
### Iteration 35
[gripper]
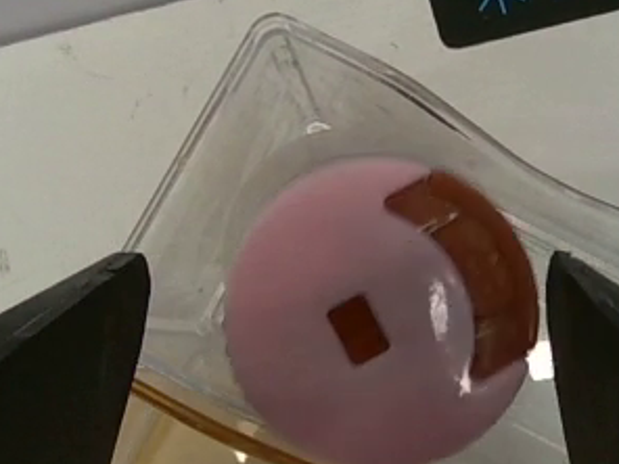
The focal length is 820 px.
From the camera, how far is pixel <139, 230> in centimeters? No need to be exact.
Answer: 24 cm
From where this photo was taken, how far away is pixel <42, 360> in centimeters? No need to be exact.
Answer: 11 cm
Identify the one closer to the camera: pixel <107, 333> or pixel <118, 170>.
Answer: pixel <107, 333>
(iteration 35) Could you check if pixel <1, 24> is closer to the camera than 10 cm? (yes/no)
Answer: no

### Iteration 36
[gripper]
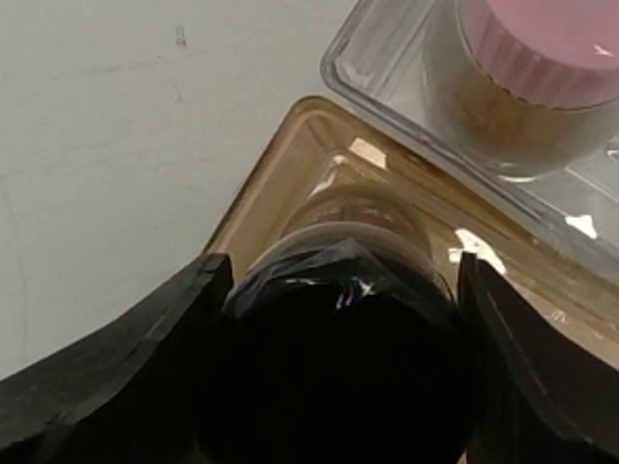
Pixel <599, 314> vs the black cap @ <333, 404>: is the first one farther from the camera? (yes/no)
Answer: yes

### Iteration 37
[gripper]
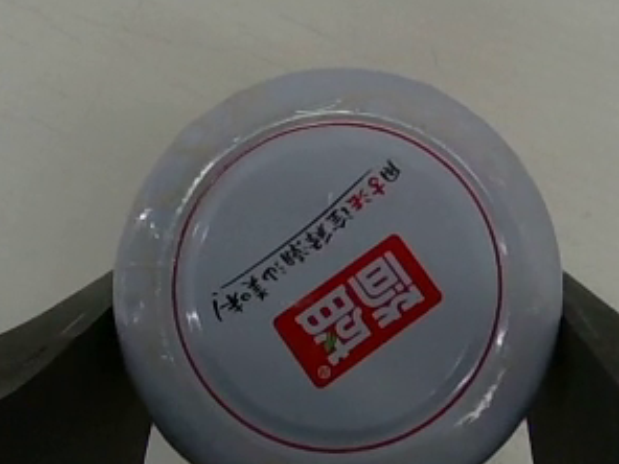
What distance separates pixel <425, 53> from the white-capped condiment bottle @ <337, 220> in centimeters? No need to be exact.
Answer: 11 cm
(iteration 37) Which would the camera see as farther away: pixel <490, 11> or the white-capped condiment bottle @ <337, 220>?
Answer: pixel <490, 11>
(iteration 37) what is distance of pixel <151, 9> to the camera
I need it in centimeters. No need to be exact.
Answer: 21 cm

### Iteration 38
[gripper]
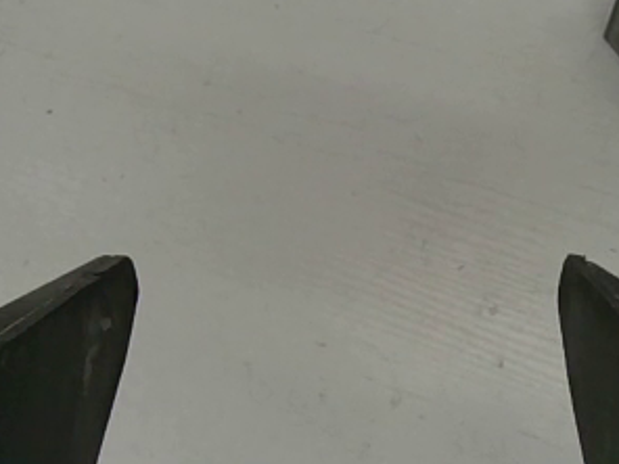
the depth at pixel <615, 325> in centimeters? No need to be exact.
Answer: 11 cm

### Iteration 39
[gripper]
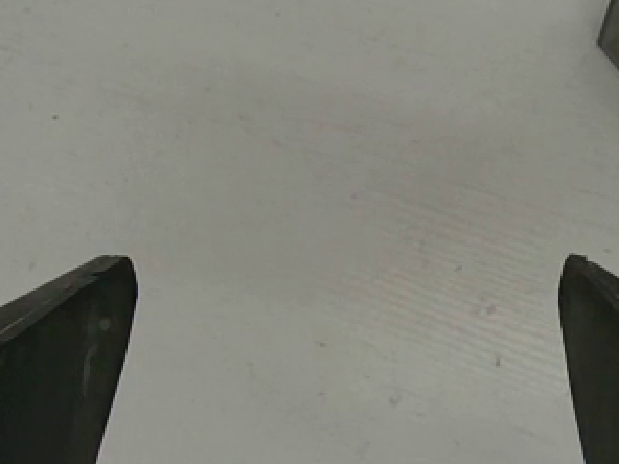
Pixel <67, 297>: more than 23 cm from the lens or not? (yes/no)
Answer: no
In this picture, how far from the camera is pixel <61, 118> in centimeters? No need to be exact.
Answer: 41 cm
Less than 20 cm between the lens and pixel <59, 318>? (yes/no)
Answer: yes
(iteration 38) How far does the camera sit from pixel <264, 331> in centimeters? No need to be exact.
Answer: 36 cm
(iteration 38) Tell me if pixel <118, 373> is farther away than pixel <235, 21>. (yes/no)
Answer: no

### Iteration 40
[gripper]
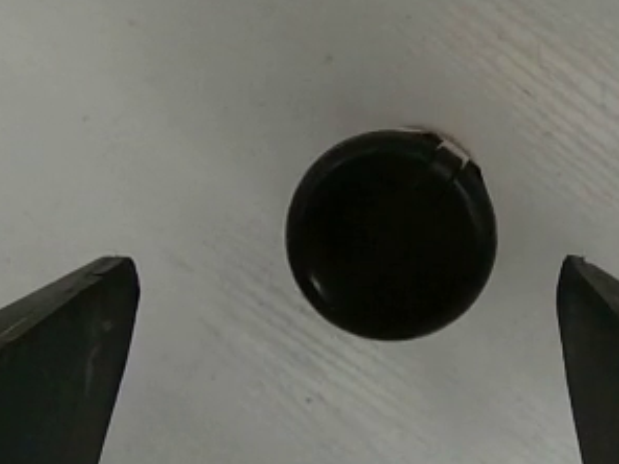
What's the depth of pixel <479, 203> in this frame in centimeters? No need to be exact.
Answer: 16 cm
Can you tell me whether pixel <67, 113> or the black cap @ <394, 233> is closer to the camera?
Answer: the black cap @ <394, 233>
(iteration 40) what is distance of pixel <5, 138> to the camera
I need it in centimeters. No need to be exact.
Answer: 28 cm
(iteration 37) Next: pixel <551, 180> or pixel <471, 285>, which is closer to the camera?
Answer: pixel <471, 285>
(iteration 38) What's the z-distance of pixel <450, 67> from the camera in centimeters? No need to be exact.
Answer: 37 cm
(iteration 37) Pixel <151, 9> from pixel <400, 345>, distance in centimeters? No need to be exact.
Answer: 14 cm
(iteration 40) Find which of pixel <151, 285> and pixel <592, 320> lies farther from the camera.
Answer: pixel <151, 285>
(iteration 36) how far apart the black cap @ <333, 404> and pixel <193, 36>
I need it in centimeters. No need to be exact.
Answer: 17 cm
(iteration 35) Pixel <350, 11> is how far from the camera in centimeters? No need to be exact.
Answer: 25 cm
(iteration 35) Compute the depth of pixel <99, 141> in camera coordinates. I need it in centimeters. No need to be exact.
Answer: 25 cm
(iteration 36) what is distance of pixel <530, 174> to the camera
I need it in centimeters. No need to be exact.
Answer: 24 cm
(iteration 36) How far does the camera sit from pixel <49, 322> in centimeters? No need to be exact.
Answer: 27 cm
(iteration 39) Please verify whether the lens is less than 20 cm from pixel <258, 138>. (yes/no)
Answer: no
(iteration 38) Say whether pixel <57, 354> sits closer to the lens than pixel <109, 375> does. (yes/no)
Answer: yes
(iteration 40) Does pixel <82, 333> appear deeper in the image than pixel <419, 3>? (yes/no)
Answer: no
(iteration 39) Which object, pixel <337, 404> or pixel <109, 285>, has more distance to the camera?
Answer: pixel <337, 404>
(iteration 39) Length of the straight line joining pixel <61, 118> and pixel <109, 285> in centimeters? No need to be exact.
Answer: 29 cm
